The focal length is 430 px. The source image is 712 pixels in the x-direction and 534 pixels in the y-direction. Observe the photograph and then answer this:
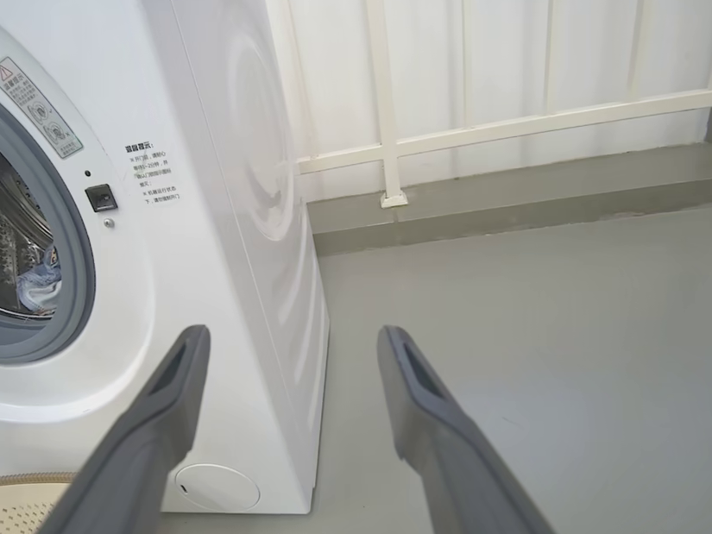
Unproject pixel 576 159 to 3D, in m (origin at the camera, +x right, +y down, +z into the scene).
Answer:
(0.579, -0.288, 1.230)

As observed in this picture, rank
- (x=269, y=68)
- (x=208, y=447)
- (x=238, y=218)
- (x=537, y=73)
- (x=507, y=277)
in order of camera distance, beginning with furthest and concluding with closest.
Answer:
1. (x=537, y=73)
2. (x=507, y=277)
3. (x=269, y=68)
4. (x=208, y=447)
5. (x=238, y=218)

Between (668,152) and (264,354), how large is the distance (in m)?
1.219

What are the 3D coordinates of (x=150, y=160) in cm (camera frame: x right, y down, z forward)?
(-15.1, -7.9, 29.3)

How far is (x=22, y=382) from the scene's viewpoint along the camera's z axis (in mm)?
436

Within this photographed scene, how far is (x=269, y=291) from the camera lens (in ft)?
1.473

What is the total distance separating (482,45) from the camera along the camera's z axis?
1.022m

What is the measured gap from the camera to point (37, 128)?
295 millimetres

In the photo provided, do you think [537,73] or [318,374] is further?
[537,73]

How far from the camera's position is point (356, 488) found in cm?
56.5

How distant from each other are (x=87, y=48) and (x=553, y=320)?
79.0cm

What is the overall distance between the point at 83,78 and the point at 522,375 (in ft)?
2.262

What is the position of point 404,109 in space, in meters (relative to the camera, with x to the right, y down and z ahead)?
(0.118, -0.391, 1.085)

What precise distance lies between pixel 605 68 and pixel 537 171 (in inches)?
10.73

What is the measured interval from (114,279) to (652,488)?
626 mm

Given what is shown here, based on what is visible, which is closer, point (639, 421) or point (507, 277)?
point (639, 421)

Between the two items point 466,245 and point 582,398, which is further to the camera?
point 466,245

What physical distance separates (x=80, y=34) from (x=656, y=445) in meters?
0.734

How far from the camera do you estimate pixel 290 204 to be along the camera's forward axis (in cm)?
58.8

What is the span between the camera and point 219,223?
0.334m

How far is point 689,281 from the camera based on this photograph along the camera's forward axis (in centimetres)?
83.6

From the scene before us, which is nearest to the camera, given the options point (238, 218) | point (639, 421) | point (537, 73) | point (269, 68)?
point (238, 218)

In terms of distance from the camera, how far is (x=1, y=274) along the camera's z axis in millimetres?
487
